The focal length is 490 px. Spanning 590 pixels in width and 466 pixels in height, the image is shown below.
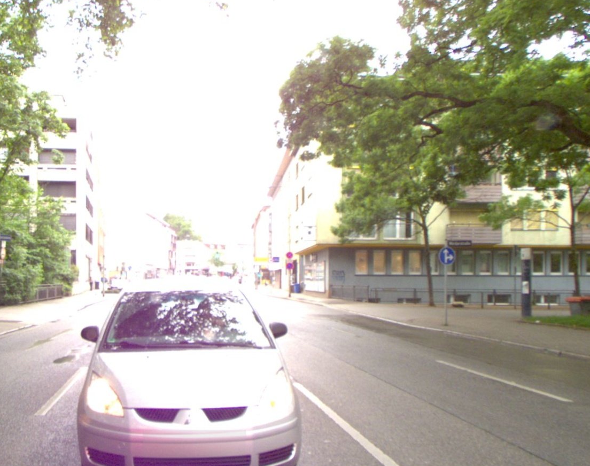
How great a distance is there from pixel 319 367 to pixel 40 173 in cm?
4157

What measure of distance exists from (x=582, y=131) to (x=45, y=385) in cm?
1998

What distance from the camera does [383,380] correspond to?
8248 millimetres

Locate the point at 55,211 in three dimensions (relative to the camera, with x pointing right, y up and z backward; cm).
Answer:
(-1631, 160, -3057)

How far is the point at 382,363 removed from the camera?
32.9 ft

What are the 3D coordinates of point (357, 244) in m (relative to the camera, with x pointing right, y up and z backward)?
(3.75, -0.89, -35.78)

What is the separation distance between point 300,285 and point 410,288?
46.7 feet

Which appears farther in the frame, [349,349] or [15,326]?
[15,326]

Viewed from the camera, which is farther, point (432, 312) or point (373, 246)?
point (373, 246)

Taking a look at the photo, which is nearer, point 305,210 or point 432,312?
point 432,312

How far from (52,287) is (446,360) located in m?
24.7

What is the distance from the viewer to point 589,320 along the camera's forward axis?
1687cm

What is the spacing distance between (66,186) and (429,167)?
1300 inches

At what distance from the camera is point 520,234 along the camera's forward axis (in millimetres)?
39239

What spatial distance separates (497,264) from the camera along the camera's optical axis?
3982cm

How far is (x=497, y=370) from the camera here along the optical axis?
32.8ft

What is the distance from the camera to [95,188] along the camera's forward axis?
5906 cm

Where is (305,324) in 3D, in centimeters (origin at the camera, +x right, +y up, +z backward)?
(17, -325, -1767)

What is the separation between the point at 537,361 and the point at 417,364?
2.86m

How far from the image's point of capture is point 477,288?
39.2m

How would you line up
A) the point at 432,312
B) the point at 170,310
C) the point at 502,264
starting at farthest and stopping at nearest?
the point at 502,264
the point at 432,312
the point at 170,310

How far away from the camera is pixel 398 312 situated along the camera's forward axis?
24164 mm

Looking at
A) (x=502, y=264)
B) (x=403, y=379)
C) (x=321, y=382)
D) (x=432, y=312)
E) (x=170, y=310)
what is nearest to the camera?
(x=170, y=310)
